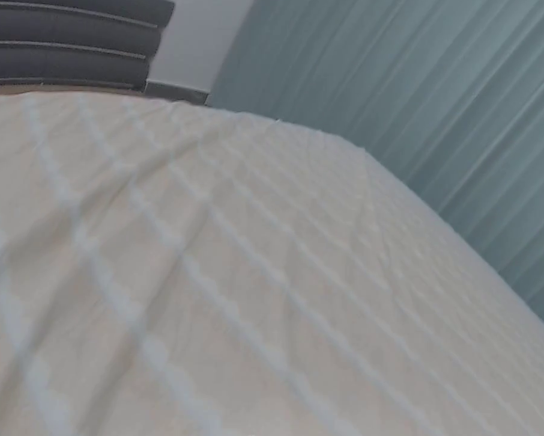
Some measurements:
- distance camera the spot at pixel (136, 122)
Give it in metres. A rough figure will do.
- 0.46 m
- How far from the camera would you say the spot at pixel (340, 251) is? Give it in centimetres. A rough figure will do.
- 43 cm
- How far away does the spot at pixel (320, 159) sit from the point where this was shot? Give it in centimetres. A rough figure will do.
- 76 cm
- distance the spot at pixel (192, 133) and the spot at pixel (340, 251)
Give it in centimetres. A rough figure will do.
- 30 cm
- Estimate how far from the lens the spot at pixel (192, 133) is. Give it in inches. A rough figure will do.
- 20 in
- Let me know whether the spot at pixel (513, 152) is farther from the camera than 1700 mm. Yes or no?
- No
